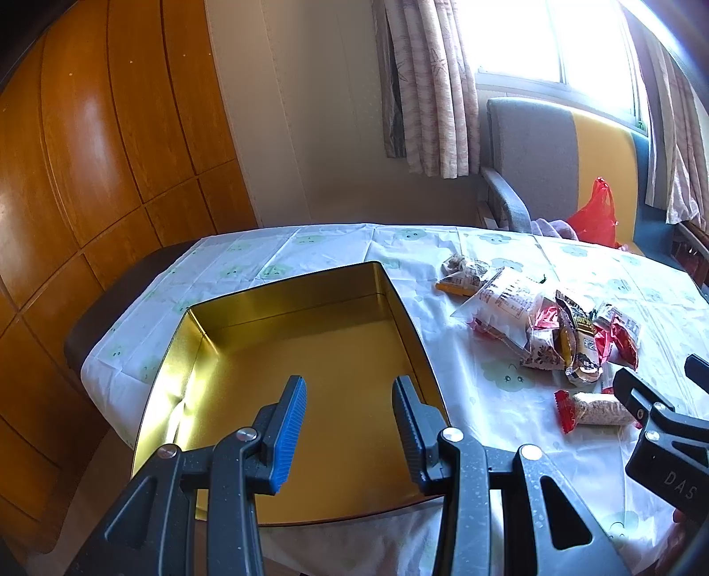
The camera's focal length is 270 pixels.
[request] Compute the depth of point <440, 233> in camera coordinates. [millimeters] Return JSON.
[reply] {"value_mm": 485}
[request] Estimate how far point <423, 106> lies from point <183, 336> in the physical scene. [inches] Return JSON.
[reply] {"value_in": 43.7}
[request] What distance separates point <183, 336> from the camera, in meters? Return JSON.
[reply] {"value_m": 0.313}
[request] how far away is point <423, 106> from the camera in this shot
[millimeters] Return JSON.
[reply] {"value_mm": 825}
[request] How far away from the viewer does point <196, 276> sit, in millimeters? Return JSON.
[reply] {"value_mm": 537}
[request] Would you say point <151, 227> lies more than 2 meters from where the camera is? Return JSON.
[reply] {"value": false}
